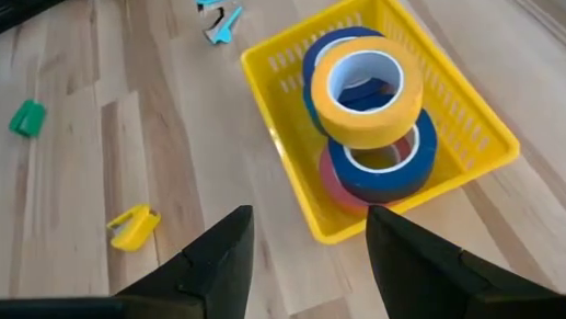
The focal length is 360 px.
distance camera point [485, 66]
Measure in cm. 26.0
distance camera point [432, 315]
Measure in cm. 7.0
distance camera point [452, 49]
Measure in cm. 27.4
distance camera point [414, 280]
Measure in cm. 7.7
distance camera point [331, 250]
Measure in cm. 23.6
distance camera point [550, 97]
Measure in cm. 23.7
